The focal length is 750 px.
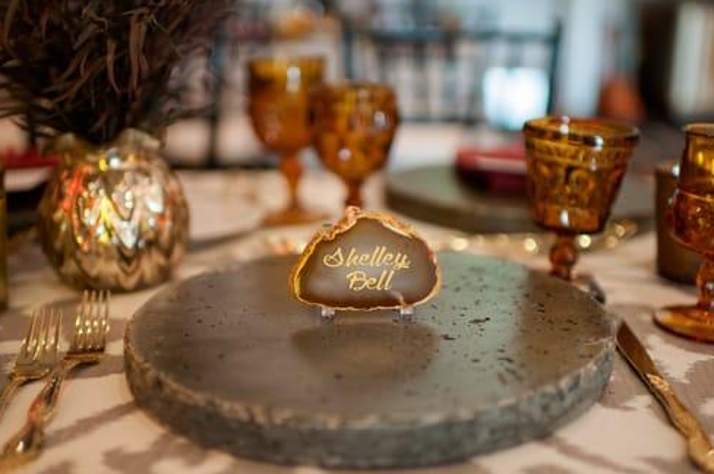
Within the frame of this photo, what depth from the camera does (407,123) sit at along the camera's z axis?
224cm

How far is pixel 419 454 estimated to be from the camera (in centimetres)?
51

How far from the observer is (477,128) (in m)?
2.25

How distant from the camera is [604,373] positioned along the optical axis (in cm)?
61

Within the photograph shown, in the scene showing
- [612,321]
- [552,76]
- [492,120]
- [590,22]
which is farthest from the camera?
[590,22]

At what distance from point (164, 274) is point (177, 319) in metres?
0.22

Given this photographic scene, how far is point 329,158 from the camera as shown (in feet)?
3.46

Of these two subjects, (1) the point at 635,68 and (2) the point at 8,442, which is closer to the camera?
(2) the point at 8,442

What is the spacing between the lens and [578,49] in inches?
162

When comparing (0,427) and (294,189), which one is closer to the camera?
(0,427)

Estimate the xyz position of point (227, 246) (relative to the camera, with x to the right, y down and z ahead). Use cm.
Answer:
(-18, 1, 106)

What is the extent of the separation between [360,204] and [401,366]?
0.55 meters

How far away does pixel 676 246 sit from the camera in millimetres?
907

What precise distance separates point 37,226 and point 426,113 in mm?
1671

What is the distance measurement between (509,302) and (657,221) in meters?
0.33

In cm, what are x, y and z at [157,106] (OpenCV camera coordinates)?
(-23, -15, 86)

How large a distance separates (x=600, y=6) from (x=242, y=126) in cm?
248

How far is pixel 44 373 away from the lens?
638 millimetres

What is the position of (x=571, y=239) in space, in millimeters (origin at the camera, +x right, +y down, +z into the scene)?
(250, 3, 877)

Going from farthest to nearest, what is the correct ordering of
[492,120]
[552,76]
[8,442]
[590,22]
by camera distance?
[590,22] > [492,120] > [552,76] > [8,442]

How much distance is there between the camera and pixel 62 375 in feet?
2.07

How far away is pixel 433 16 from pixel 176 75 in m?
3.85

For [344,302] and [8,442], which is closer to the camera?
[8,442]
